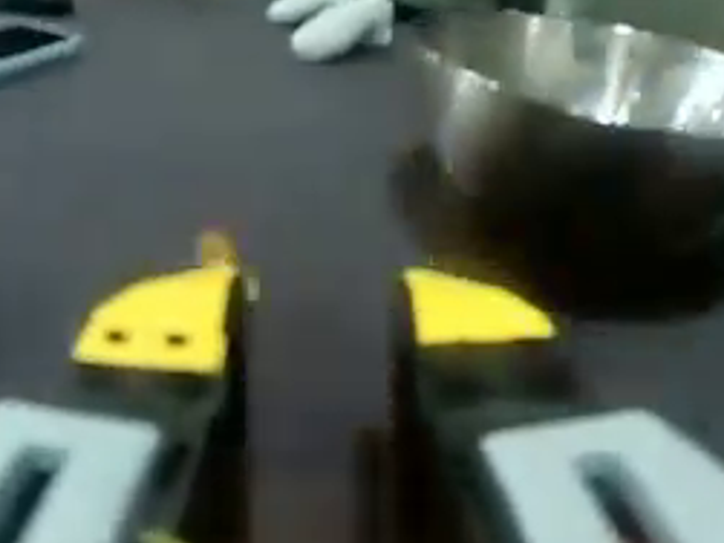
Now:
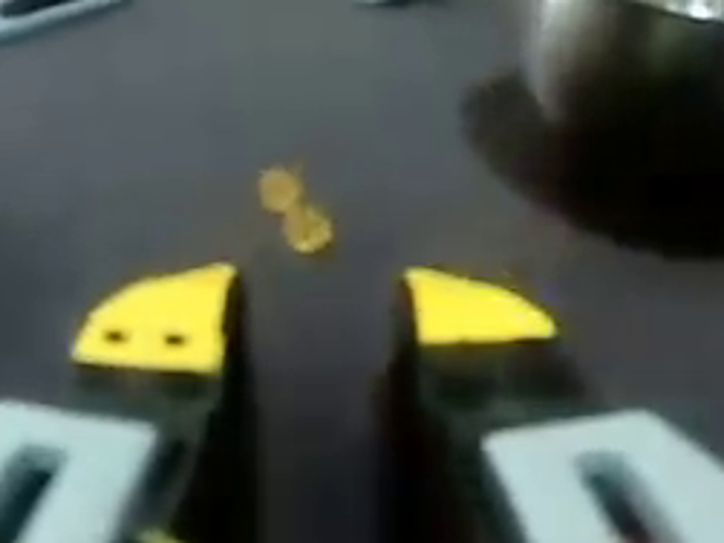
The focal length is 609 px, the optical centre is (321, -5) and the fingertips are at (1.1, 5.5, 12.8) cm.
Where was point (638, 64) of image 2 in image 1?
[537, 159]
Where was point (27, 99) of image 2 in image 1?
out of view
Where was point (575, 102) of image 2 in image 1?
[484, 186]
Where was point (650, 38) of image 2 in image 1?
[548, 138]
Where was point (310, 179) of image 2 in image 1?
[240, 243]
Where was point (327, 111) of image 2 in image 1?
[262, 175]
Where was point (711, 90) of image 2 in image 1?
[608, 183]
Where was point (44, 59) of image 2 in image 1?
[3, 109]
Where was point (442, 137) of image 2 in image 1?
[372, 200]
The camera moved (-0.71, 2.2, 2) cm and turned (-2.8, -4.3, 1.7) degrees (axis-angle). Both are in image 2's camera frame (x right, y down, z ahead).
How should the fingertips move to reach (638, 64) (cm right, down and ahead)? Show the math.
In image 1: (537, 159)
Lens distortion: too large to triangulate
Depth ≈ 17.1 cm
Right of the camera ≈ 9.9 cm
Down from the camera ≈ 2.2 cm
Offset = (right, down, depth) − fingertips = (9.9, 2.2, 17.1) − (1.1, 5.5, 12.8) = (8.8, -3.3, 4.3) cm
Between the fingers? no
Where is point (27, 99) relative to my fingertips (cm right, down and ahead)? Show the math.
In image 1: out of view, so can't triangulate
Depth ≈ 27.1 cm
Right of the camera ≈ -14.4 cm
Down from the camera ≈ 5.1 cm
Offset = (right, down, depth) − fingertips = (-14.4, 5.1, 27.1) − (1.1, 5.5, 12.8) = (-15.5, -0.4, 14.3) cm
Between the fingers? no
